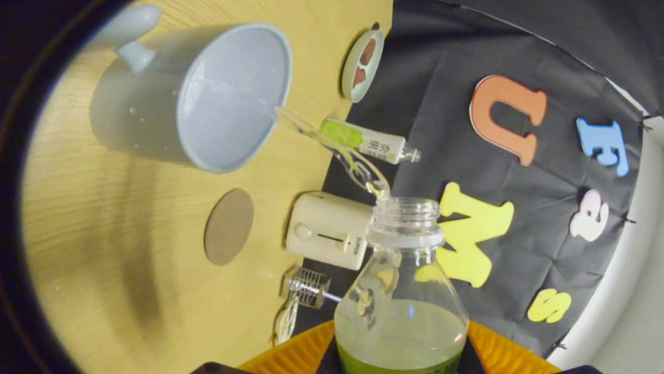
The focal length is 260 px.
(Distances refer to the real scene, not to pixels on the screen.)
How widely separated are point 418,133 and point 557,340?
140.2 centimetres

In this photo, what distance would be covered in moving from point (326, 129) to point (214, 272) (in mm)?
367

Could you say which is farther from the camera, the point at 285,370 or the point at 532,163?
the point at 532,163

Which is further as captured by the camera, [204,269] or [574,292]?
[574,292]

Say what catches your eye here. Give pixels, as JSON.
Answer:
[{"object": "pale cup", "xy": [195, 99]}, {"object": "round brown coaster", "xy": [230, 227]}, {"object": "wooden table", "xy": [118, 262]}, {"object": "thin stream", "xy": [333, 146]}]

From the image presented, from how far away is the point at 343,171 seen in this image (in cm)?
75.8

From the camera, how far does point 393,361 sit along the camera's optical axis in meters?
0.075

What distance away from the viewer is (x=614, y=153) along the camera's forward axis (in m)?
0.590

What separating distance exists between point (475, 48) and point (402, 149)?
0.572 meters

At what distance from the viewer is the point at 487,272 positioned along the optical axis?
0.750 metres

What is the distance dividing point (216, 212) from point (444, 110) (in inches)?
27.20

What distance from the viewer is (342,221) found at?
49.1 centimetres

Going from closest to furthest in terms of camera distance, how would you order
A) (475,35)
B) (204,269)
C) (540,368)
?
(540,368) < (204,269) < (475,35)

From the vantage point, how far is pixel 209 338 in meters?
0.312

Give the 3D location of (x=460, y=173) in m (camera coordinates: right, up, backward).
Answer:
(0.389, 0.055, -0.721)

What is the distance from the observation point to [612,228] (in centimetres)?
61.9

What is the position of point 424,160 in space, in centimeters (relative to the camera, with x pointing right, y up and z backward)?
(27.0, 9.6, -72.9)

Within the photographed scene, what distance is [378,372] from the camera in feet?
0.250
